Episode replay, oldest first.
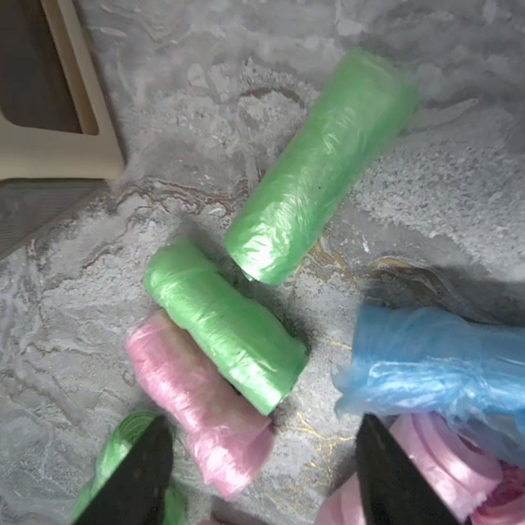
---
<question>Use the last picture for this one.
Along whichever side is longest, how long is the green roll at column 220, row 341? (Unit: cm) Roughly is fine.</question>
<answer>10 centimeters</answer>
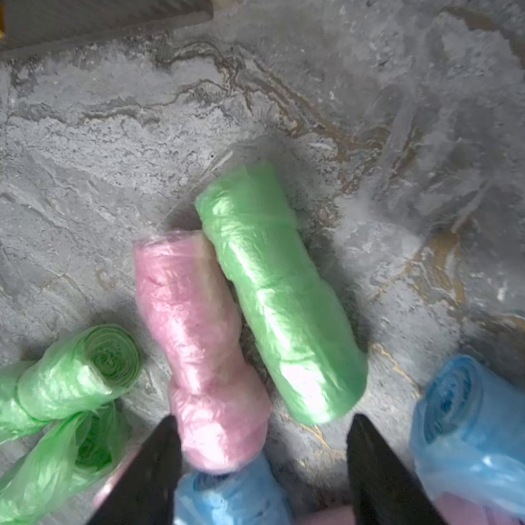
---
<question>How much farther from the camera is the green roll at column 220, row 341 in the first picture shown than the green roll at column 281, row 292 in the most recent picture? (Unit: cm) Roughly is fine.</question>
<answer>5 centimeters</answer>
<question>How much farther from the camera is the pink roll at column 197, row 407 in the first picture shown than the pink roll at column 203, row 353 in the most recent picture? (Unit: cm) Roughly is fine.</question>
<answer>4 centimeters</answer>
